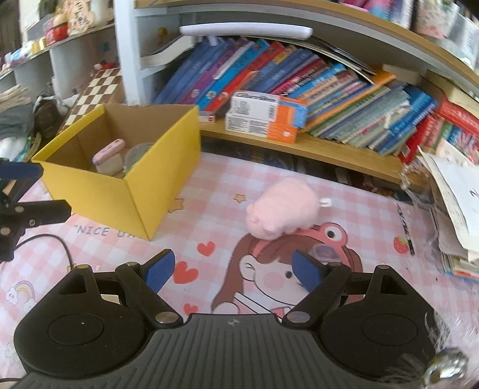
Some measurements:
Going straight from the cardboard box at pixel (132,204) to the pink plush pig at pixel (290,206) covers 198 millimetres.
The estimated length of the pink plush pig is 106 millimetres.
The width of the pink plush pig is 71 millimetres.
